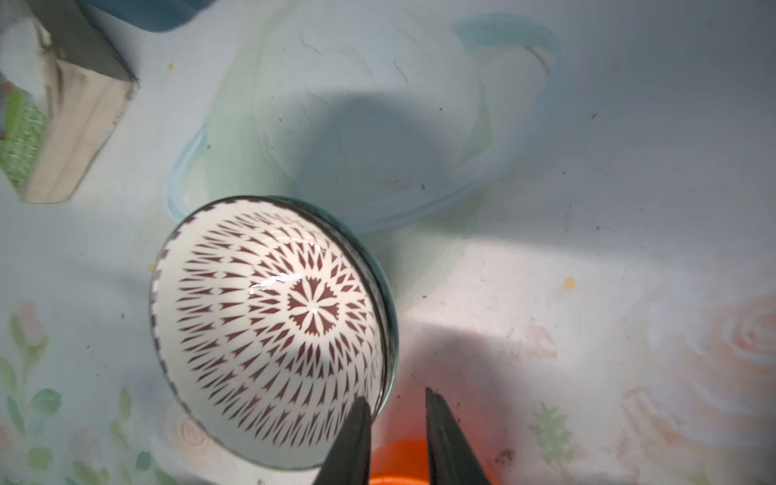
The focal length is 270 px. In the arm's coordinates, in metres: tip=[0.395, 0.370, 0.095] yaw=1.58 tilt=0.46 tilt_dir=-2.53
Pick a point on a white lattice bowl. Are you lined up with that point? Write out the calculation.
White lattice bowl: at (273, 317)
Where the gripper would land: (393, 407)
Error right in the picture ≈ -0.084 m
Error up in the picture ≈ 0.010 m
Picture right, in the arm's axes = (cos(yaw), sin(yaw)) = (cos(1.58), sin(1.58)) = (-0.009, 1.000)
Picture up, in the arm's axes = (-sin(yaw), cos(yaw)) = (-1.000, -0.009)
Move = error right * picture right + error up * picture up = -0.084 * (-0.009, 1.000) + 0.010 * (-1.000, -0.009) = (-0.009, -0.084) m
Goal = tip + move = (0.395, 0.370) + (-0.009, -0.084) = (0.386, 0.286) m
Distance to move = sqrt((-0.009)^2 + (-0.084)^2) = 0.084 m
Lined up (within 0.02 m)? 0.084 >= 0.02, so no
